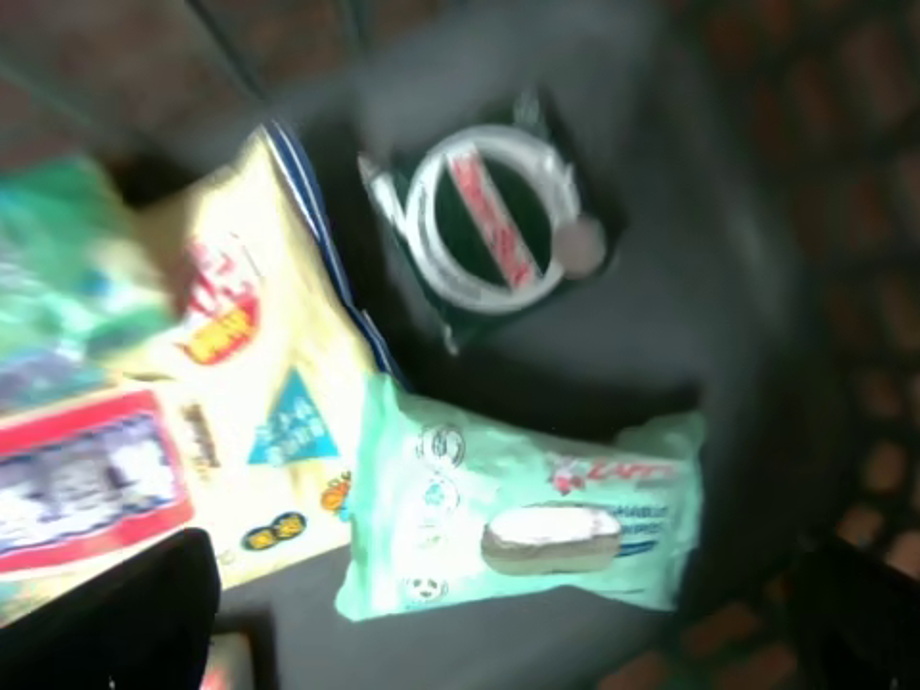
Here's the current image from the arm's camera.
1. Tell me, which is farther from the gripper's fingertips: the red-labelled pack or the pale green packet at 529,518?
The red-labelled pack
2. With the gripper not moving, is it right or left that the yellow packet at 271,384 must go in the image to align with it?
Right
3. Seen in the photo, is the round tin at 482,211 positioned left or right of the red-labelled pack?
Right
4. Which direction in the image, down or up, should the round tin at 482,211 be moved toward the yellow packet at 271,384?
Down
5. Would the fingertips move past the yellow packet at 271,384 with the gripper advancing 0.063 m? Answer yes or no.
No
